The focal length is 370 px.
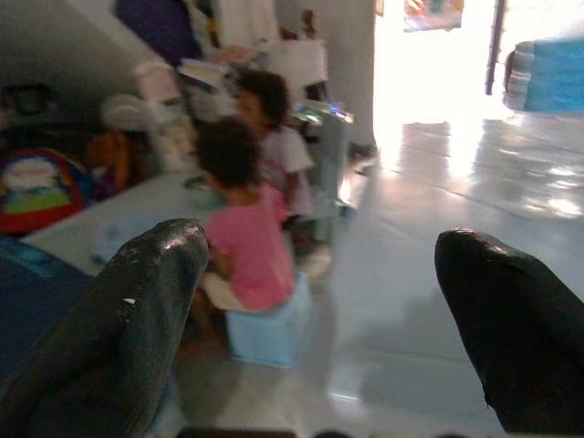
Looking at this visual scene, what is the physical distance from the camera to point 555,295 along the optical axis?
0.212 ft

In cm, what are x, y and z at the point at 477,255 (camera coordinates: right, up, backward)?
(4.1, -0.8, -8.2)

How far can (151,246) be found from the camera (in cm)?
7.6

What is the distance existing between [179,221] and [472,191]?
42.6 centimetres

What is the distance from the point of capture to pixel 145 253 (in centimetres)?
7.4

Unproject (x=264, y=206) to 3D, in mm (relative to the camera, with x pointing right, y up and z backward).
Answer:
(-79, 31, -966)

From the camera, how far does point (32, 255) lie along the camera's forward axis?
0.613 m

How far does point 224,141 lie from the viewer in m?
0.881

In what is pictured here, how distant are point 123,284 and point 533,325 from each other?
0.072 metres

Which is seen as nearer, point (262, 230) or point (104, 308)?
point (104, 308)

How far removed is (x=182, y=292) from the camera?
87 mm

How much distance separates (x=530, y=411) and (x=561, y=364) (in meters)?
0.012

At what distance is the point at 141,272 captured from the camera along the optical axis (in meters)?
0.067

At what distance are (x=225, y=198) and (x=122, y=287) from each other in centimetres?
88.4

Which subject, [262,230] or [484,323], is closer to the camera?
[484,323]

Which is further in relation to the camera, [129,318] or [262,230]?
[262,230]

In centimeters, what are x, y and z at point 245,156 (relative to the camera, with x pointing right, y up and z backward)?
(-11.7, 14.8, -88.7)

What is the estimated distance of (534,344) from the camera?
6.4 centimetres

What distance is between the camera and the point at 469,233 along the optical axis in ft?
0.299

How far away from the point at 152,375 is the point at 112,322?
1.8 centimetres
